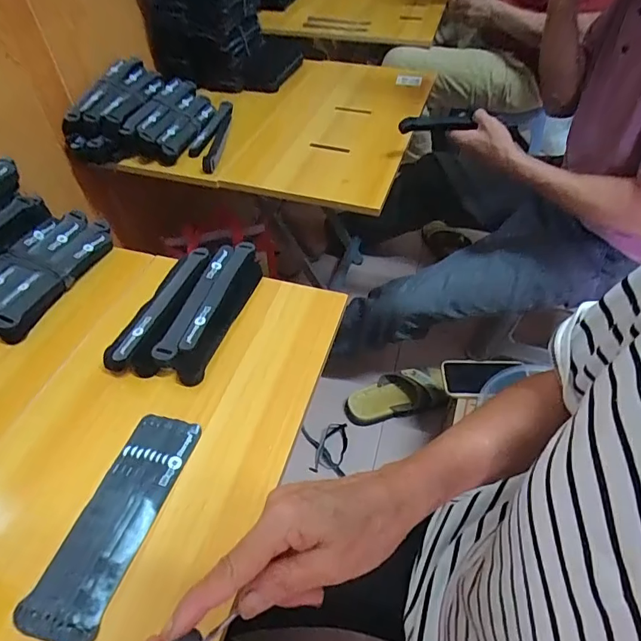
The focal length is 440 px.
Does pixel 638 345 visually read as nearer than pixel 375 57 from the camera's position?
Yes

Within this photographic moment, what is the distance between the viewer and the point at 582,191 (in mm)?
713

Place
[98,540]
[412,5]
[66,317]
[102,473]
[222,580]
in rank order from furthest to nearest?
[412,5]
[66,317]
[102,473]
[98,540]
[222,580]

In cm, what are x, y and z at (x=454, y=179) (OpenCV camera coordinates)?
(32.8, -34.6, 108.6)

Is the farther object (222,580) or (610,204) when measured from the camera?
(610,204)

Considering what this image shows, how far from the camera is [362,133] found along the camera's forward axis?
3.321 ft

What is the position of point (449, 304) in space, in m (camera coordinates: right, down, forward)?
(0.242, -0.031, 0.827)

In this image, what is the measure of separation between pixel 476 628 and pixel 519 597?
0.068m

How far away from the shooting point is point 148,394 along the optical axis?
1.645 feet

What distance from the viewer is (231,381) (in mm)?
503

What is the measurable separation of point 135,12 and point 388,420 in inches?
40.08

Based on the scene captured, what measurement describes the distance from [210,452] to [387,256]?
1042mm

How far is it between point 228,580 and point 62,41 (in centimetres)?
96.8

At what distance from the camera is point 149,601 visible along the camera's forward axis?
1.205 feet

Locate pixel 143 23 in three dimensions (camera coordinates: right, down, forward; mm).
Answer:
(-373, -627, 932)

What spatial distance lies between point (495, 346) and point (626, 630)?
897 mm

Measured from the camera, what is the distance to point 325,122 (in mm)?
991

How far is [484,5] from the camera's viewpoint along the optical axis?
3.652 feet

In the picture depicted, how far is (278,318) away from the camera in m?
0.576

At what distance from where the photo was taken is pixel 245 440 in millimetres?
464

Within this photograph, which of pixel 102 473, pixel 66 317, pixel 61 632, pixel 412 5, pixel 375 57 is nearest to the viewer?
pixel 61 632

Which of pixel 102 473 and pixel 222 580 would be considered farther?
pixel 102 473

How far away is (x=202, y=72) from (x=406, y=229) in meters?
0.667
